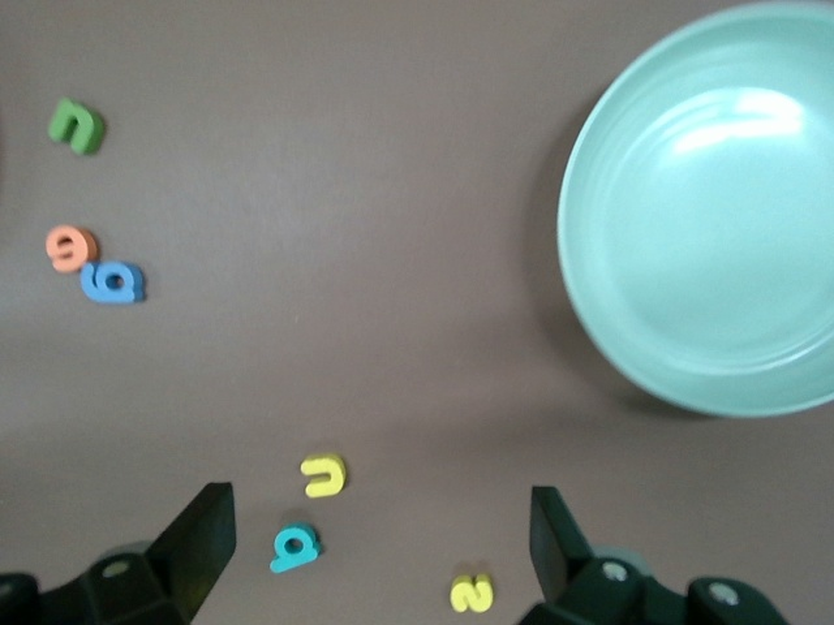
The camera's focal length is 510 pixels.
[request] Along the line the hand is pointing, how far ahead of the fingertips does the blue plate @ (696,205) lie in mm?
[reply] 115
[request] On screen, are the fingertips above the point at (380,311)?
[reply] no
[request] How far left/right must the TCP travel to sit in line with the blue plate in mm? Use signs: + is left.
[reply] -159
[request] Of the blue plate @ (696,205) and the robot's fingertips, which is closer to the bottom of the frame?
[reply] the robot's fingertips
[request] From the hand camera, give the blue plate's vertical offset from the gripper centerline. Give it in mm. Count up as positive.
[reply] 105
